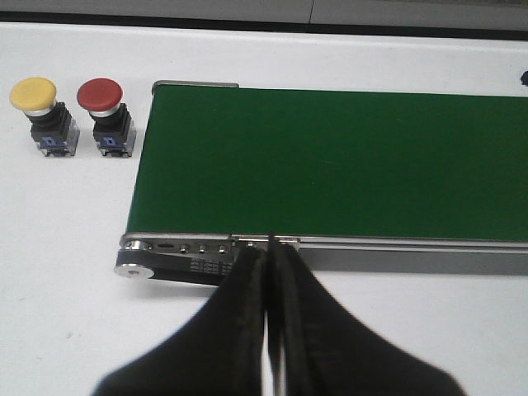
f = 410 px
<question>To centre the red button at <100, 94>, which direction would be productive to pan, left or right?</question>
<answer>left</answer>
<question>Suppose the image is cut in two down the middle and only the left piece is saved. Is the yellow button at <34, 94> in the saved piece?</question>
<answer>yes</answer>
<question>If the gripper moved sideways into the red button at <100, 94>, which side of the gripper, right or left, would lead into the contact, as the camera sees it?</question>
<answer>left</answer>
